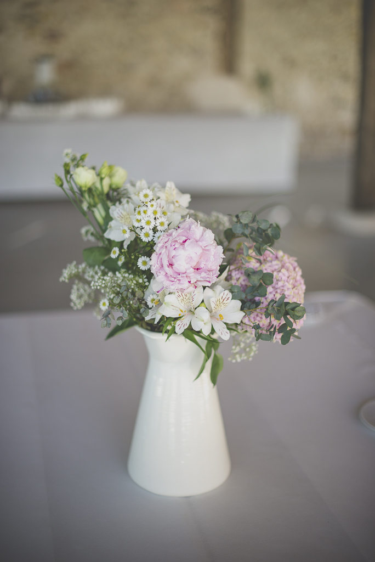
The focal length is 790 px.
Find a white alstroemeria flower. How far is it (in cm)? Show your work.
Position in the image: (222, 309)
Edges: (214, 287), (228, 338)
Span in pixels = √((228 − 214)² + (338 − 287)²) = 53 px
Physical span ≈ 6.6 cm
Depth = focal length × physical span ÷ span in pixels = 790 × 6.6 ÷ 53 = 98.4 cm
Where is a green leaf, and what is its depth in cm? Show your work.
Position in the image: (216, 367)
Edges: (213, 385), (219, 353)
Span in pixels = √((219 − 213)² + (385 − 353)²) = 33 px
Physical span ≈ 4.2 cm
Depth = focal length × physical span ÷ span in pixels = 790 × 4.2 ÷ 33 = 100.5 cm
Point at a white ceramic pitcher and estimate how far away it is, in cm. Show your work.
Position in the image: (178, 422)
Edges: (171, 336), (183, 494)
Span in pixels = √((183 − 171)² + (494 − 336)²) = 158 px
Physical span ≈ 21.5 cm
Depth = focal length × physical span ÷ span in pixels = 790 × 21.5 ÷ 158 = 107.5 cm
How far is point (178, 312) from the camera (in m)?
0.961
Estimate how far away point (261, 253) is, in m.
1.008
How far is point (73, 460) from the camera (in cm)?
115.0
